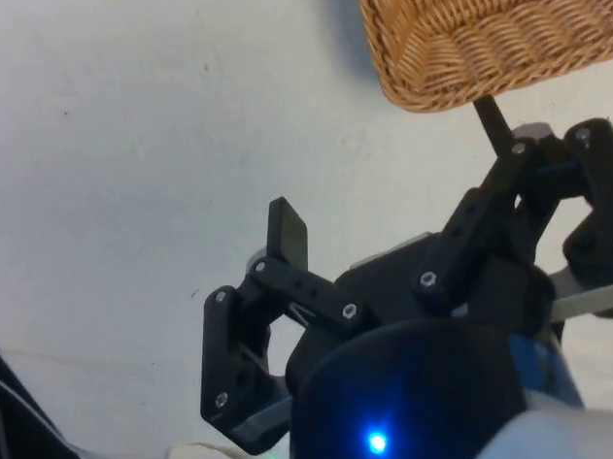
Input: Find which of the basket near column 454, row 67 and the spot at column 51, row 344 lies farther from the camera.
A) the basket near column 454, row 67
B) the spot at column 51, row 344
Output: B) the spot at column 51, row 344
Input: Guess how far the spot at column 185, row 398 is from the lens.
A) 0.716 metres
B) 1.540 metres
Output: A) 0.716 metres
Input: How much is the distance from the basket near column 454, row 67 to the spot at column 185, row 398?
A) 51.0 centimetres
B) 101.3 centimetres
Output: A) 51.0 centimetres
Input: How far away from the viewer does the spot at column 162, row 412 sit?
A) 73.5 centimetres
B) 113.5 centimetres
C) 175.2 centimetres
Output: A) 73.5 centimetres
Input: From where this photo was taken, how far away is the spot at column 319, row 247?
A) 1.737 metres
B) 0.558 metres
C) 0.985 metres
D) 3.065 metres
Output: B) 0.558 metres
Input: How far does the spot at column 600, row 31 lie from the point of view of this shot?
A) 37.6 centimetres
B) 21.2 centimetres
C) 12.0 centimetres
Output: A) 37.6 centimetres
